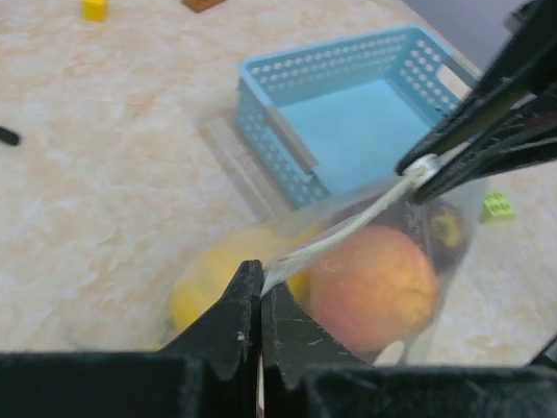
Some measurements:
which nearer the spot at pixel <430, 121> vs the spot at pixel <75, 255>	the spot at pixel <75, 255>
d(the spot at pixel <138, 11>, the spot at pixel <427, 272>)	54 centimeters
farthest of the spot at pixel <138, 11> and the spot at pixel <427, 272>	the spot at pixel <138, 11>
3D dist the spot at pixel <1, 10> to the spot at pixel <94, 5>	11 centimeters
the spot at pixel <94, 5> z distance from camera	55 centimeters
camera-to-spot at pixel <236, 153> distance	50 centimeters
